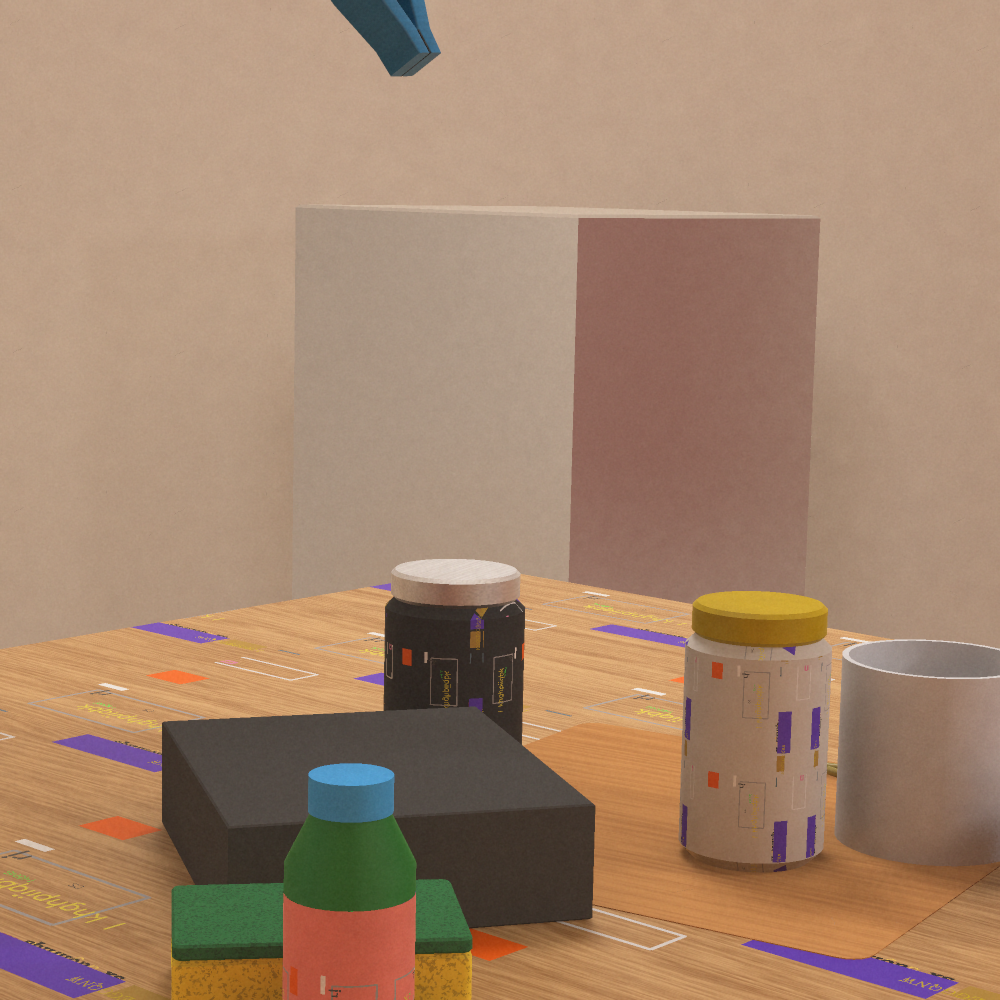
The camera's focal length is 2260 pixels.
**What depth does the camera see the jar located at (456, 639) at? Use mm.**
Roughly 1150 mm.

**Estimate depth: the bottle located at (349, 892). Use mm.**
Roughly 771 mm.

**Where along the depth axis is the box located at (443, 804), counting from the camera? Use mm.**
Roughly 945 mm.

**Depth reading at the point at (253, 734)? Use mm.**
Roughly 1055 mm.

